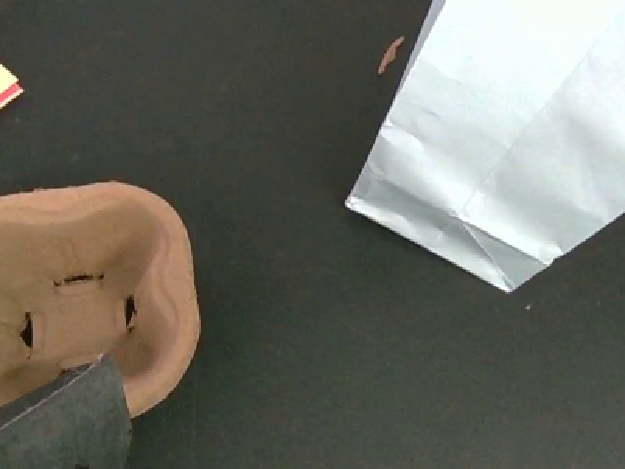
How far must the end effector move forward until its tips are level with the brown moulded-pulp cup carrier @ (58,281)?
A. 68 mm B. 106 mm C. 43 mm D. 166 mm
D
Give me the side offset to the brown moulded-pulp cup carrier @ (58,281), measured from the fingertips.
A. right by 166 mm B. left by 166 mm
B
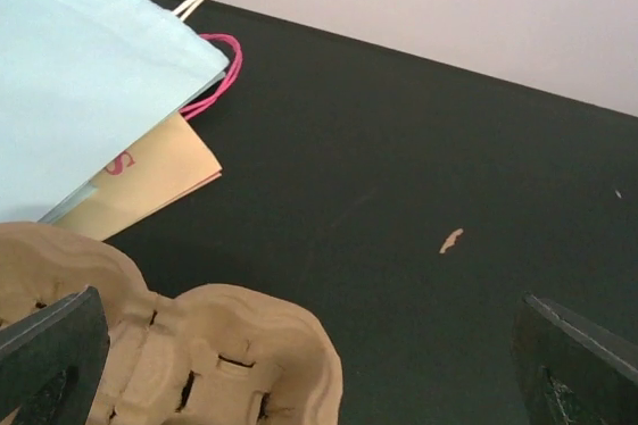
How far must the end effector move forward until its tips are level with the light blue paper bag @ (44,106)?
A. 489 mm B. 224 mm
B
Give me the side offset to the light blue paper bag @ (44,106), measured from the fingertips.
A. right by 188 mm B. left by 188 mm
B
